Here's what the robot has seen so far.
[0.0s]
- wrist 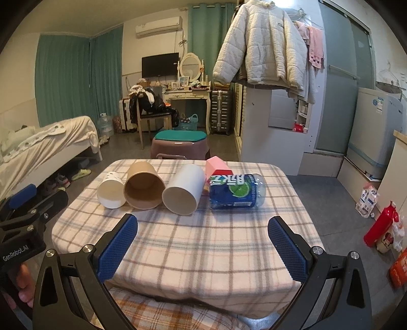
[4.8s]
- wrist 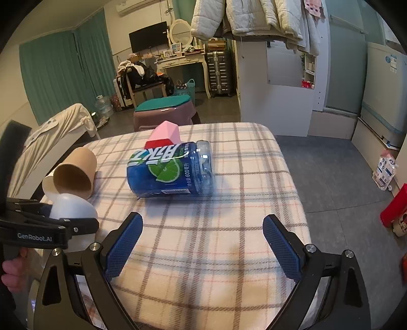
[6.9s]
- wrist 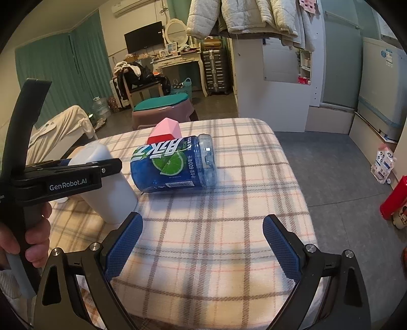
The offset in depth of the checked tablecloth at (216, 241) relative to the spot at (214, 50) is -1.502 m.
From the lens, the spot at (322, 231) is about 0.569 m away.
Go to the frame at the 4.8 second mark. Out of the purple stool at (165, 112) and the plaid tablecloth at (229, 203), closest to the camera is the plaid tablecloth.
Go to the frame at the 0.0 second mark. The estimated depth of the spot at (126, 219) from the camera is 0.092 m.
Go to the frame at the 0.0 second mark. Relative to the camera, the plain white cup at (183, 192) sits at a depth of 0.284 m.
